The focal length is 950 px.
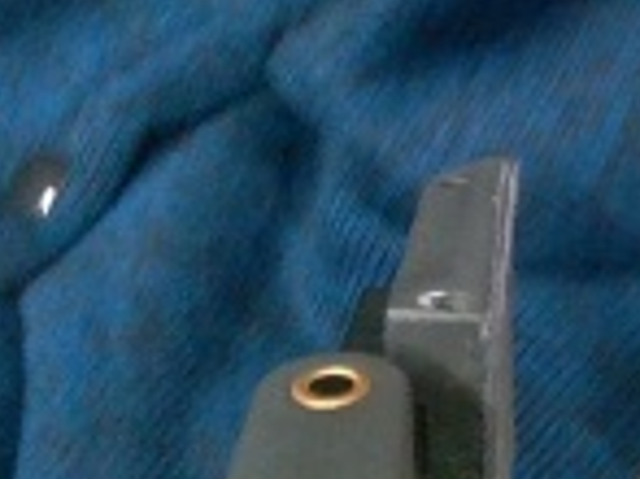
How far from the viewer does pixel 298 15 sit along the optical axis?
16.4 cm

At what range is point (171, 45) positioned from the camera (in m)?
0.171

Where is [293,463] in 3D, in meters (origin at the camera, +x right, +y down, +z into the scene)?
(-0.001, 0.014, 0.064)

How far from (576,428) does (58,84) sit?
110 millimetres

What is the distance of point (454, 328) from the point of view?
0.072m

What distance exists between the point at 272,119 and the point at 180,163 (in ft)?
0.054

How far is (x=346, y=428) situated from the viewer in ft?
0.219

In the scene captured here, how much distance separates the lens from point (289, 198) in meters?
0.163

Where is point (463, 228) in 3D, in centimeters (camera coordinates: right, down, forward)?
(1.3, -0.1, 8.4)

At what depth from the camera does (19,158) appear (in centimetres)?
17.6

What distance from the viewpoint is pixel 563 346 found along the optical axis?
12.4cm

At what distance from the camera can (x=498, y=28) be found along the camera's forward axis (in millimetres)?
156

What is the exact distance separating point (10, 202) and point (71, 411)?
49mm

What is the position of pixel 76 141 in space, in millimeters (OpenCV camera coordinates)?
(-40, -17, 172)

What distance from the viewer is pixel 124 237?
15.6 centimetres
